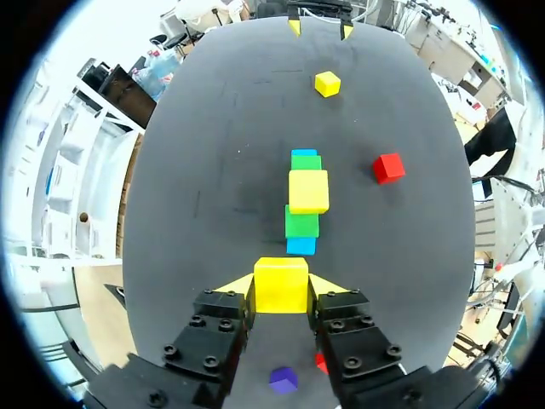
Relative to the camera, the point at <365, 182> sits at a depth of 8.7 inches.
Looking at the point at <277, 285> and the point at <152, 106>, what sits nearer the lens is the point at <277, 285>.
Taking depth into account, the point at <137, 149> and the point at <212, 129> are 59.9 inches apart.
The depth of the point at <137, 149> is 45.5 inches.
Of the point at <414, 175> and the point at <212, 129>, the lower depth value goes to the point at <414, 175>.
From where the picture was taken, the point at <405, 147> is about 8.8 inches away.
